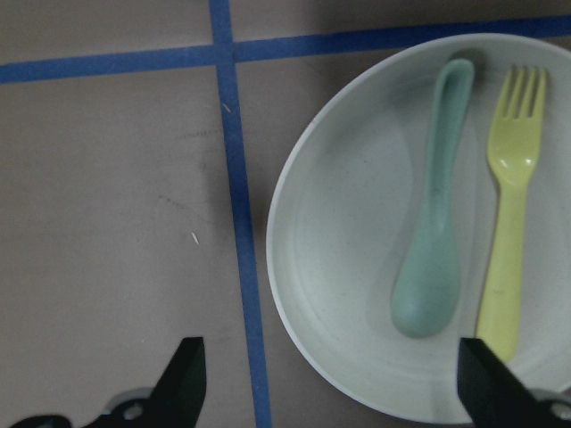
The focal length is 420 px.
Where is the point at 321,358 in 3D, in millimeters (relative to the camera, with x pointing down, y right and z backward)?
(80, 16, -230)

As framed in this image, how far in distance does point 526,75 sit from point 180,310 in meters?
0.219

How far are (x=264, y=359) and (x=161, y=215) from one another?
0.105 m

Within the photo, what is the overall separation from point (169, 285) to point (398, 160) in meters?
0.145

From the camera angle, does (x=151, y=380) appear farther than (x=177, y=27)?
Yes

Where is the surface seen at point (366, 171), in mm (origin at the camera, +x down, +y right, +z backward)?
(-22, 39, -221)

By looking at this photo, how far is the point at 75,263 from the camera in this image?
23.4cm

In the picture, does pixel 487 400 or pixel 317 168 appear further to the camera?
pixel 317 168

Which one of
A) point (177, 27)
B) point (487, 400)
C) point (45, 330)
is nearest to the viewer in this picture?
point (487, 400)

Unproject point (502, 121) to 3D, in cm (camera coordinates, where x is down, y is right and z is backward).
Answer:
(-4.5, 10.2, -20.3)

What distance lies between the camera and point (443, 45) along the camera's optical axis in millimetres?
188

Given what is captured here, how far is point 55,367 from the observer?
0.822ft

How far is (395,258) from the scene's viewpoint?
9.20 inches

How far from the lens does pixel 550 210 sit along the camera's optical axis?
8.94 inches

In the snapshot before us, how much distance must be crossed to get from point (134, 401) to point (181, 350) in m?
0.025

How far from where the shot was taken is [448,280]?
0.227 m

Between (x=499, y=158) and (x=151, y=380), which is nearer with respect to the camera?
(x=499, y=158)

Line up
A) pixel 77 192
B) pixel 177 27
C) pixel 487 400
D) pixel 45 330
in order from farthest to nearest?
pixel 45 330, pixel 77 192, pixel 177 27, pixel 487 400

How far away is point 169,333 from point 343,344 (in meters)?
0.102

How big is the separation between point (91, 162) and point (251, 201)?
87 mm

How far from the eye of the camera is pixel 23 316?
24.2 centimetres

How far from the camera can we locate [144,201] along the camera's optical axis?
0.742 ft

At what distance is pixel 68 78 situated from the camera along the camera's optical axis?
8.23 inches
